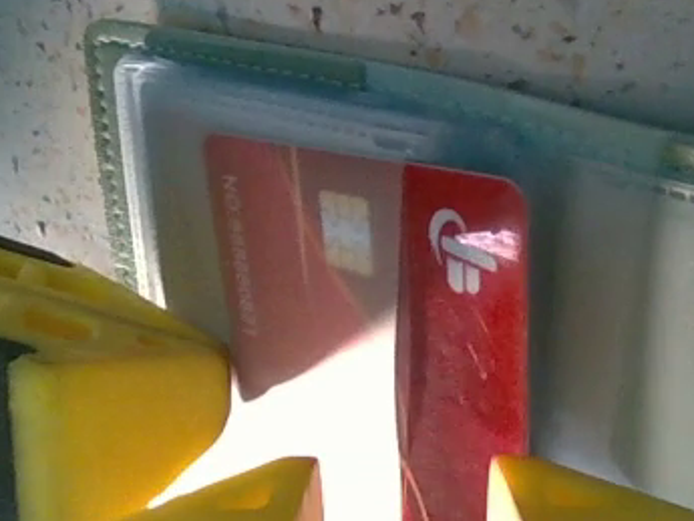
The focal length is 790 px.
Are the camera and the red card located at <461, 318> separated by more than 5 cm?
yes
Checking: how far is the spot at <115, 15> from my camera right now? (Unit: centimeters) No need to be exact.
14 cm, roughly.
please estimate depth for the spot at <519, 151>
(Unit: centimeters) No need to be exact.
Close to 10 cm.
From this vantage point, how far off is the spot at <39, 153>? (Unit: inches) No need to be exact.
The spot at <39, 153> sits about 7 in away.
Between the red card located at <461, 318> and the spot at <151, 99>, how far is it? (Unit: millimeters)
About 61 mm, straight-line.
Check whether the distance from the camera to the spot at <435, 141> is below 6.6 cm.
no
